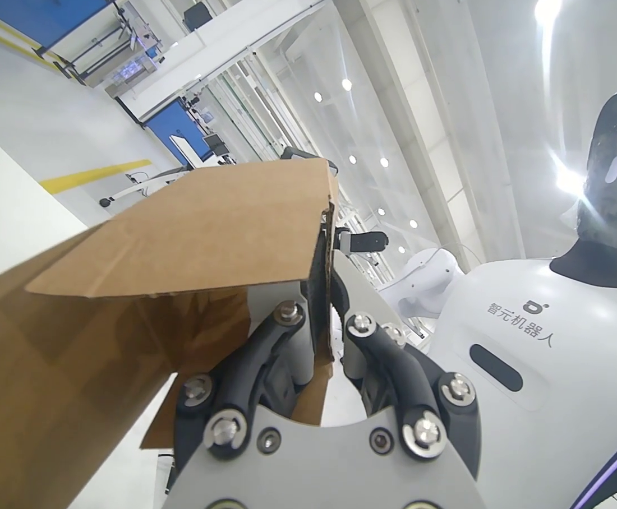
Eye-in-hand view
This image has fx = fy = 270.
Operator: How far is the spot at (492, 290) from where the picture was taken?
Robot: roughly 339 millimetres
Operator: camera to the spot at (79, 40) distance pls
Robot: roughly 3147 millimetres
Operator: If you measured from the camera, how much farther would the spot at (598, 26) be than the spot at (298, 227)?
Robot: roughly 1783 millimetres
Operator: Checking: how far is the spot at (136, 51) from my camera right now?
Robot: roughly 3975 millimetres
